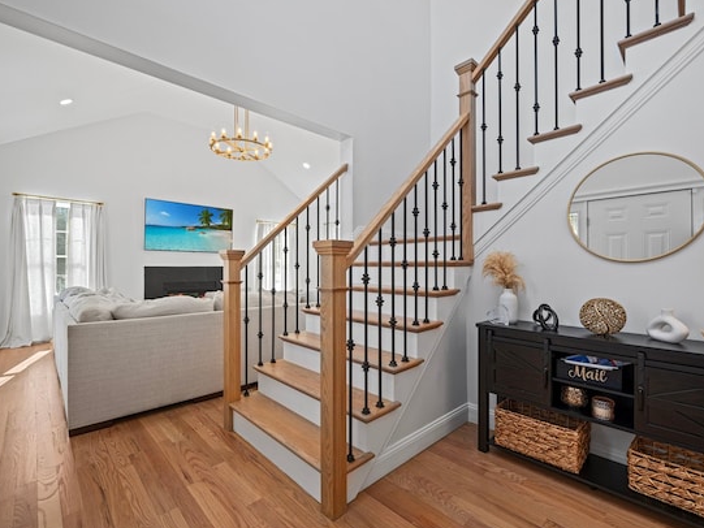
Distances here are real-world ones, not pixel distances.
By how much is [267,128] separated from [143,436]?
5100mm

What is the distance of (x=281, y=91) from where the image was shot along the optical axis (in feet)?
8.35

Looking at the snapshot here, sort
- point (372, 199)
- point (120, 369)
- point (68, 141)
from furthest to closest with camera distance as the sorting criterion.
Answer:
point (68, 141) > point (372, 199) > point (120, 369)

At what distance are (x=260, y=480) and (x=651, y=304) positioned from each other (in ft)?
7.35

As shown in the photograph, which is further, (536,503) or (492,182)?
(492,182)

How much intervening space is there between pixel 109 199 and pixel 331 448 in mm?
5941

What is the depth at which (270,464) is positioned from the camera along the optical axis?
2.01 metres

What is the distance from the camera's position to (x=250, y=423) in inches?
85.9

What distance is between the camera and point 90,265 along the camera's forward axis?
5389 millimetres

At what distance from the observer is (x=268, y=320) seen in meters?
3.24

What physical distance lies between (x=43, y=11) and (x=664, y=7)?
12.5 feet

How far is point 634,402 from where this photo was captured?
1677 mm

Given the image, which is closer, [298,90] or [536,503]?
[536,503]

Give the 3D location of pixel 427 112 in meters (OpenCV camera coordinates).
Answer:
(0.79, -1.61, 3.79)

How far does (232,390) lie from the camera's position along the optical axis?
7.96ft

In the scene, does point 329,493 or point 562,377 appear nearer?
point 329,493

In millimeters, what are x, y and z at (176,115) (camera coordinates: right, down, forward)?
(-3107, -2623, 6086)

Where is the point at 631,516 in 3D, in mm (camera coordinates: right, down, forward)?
(1257, 1142, 1653)

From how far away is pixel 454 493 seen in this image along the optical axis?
5.85 ft

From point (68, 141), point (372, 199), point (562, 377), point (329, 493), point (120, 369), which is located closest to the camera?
point (329, 493)

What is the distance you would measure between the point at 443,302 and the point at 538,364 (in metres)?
0.63

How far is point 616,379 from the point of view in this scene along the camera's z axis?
172cm

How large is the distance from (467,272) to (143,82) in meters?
4.67
